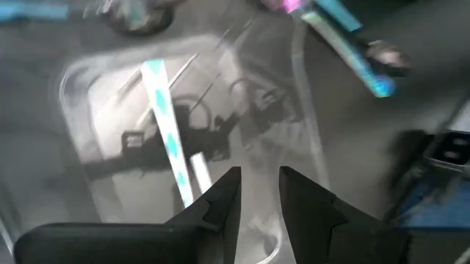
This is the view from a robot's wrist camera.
Question: How far away does the teal-and-white handle seen at (170, 139) sit from the point where this was shot?
A) 0.206 metres B) 0.054 metres C) 0.106 metres
Answer: A) 0.206 metres

Question: Exercise: find the lateral displacement from the fingertips to the teal-and-white handle seen at (170, 139).
A) right by 0.068 metres B) left by 0.068 metres
Answer: B) left by 0.068 metres

